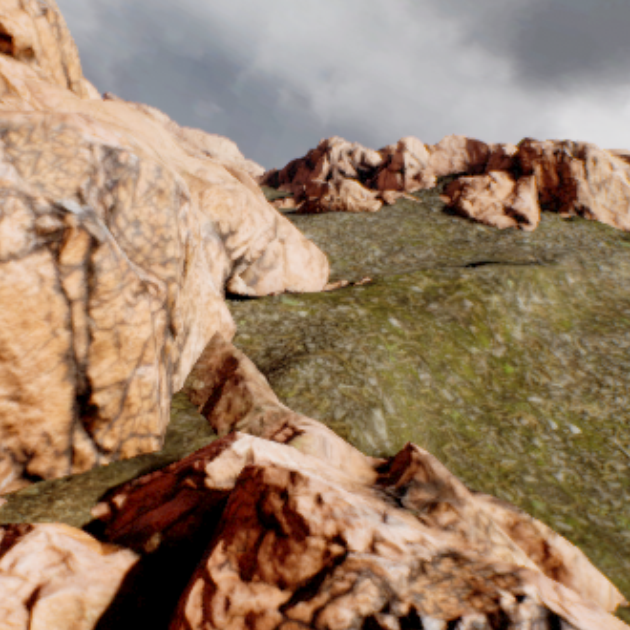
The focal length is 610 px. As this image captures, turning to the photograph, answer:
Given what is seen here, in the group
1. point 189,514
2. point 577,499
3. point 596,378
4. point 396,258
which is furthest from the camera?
point 396,258

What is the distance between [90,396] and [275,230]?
2714 cm

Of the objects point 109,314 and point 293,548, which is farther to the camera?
point 109,314

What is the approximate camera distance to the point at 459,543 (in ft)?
81.7

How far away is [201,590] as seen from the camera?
18170 millimetres

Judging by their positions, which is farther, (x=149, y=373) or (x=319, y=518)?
(x=149, y=373)

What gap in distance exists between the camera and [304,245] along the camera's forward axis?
54348 millimetres

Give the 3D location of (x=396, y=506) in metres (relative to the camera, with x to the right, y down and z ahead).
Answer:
(3.43, 8.49, 27.14)

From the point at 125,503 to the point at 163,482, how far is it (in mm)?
1765

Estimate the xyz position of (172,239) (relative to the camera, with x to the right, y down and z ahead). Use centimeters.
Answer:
(-710, -366, 2953)

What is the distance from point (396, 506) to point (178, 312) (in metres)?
14.0

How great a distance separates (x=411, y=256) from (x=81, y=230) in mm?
56051

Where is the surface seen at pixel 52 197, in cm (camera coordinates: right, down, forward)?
(-1057, -467, 2365)

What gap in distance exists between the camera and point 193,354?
37.2m

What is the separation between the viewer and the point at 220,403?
33.5 meters

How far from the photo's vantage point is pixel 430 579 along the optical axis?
1800cm

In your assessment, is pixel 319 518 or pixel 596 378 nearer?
pixel 319 518

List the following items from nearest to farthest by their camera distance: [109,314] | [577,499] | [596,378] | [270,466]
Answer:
[270,466]
[109,314]
[577,499]
[596,378]

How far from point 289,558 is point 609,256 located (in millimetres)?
72499

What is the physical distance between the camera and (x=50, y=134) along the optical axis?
25108 mm

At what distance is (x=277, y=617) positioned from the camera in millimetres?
16976

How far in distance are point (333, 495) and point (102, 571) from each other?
8.66 meters

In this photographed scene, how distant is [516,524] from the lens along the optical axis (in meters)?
28.8
